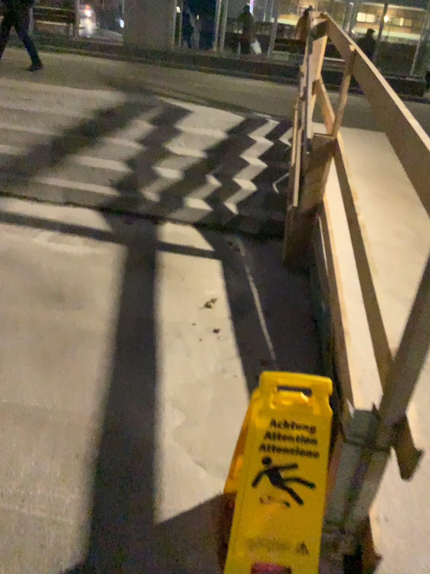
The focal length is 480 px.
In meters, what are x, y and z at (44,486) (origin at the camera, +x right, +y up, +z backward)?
(-0.58, -0.70, -1.64)

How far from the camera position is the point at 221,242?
405cm

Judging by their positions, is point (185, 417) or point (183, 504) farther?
point (185, 417)

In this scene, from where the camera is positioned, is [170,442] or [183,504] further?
[170,442]

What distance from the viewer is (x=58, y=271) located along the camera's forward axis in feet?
10.5

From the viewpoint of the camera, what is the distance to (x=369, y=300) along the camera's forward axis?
1827 mm

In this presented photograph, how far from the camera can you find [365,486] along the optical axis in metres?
1.33

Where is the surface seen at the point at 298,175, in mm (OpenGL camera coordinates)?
(682, 862, -3920)

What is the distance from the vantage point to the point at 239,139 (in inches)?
196

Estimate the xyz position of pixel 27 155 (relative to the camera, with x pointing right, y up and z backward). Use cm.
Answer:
(-192, 129, -493)

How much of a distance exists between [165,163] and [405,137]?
3.35 meters

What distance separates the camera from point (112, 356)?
2.41 meters

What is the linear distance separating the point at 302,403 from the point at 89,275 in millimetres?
2174

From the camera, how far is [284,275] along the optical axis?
11.7ft

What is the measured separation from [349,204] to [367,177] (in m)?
2.19

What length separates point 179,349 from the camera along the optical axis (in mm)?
2547

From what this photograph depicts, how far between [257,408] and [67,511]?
29.0 inches

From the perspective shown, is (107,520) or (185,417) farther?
(185,417)

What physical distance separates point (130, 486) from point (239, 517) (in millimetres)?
485

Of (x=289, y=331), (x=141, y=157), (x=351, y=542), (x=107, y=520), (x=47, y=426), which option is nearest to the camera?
(x=351, y=542)

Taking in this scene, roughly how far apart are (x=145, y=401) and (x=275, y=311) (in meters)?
1.19

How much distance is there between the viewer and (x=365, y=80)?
231 centimetres

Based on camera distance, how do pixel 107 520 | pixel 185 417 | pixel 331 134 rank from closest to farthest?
pixel 107 520, pixel 185 417, pixel 331 134
